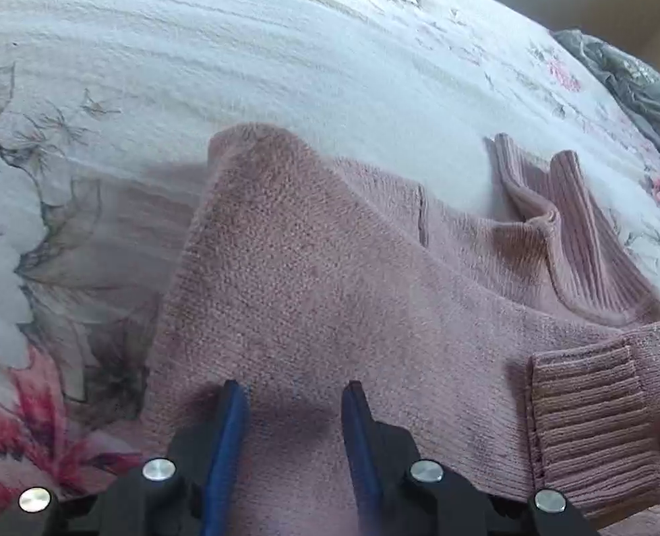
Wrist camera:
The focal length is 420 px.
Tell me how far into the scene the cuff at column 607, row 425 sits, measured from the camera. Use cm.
Estimated at 15.3 cm.
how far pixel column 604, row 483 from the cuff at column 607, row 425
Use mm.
Looks like 28 mm.
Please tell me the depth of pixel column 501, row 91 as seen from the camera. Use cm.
Maybe 40.0 cm.
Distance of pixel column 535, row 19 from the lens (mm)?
Roughly 1293 mm from the viewpoint.
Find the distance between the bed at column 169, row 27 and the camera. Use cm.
Its depth is about 21.9 cm.
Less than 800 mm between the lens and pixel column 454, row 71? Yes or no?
yes
